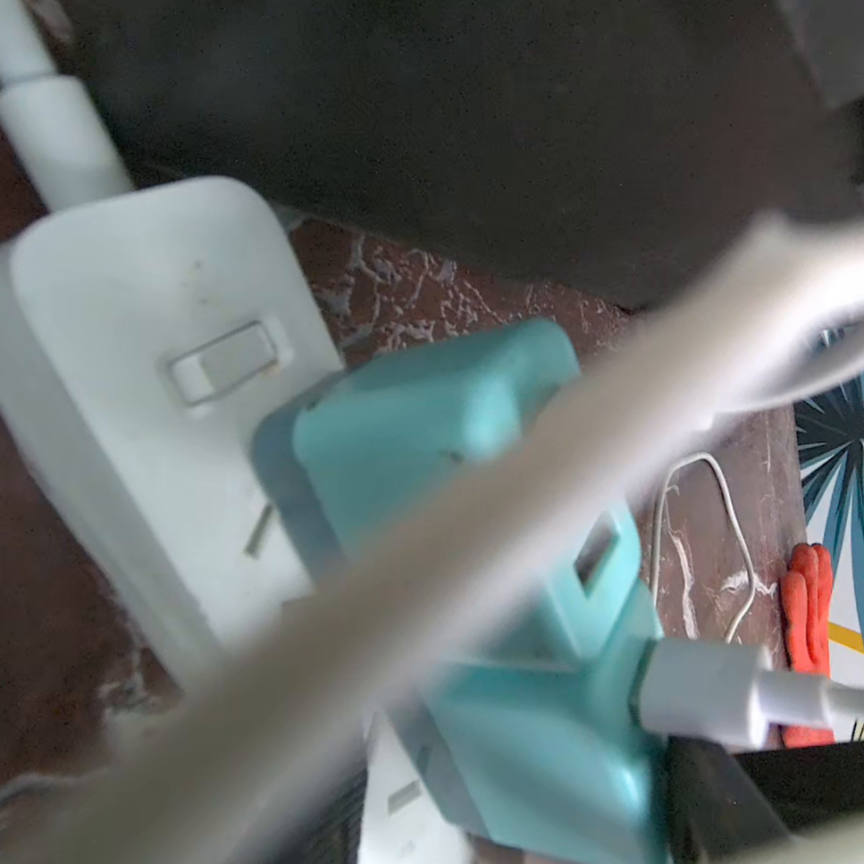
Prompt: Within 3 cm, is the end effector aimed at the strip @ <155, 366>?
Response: nope

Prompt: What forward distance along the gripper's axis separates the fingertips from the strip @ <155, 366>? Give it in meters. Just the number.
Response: 0.013

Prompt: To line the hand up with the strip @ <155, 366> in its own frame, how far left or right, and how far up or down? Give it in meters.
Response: 0.048 to the left, 0.055 up

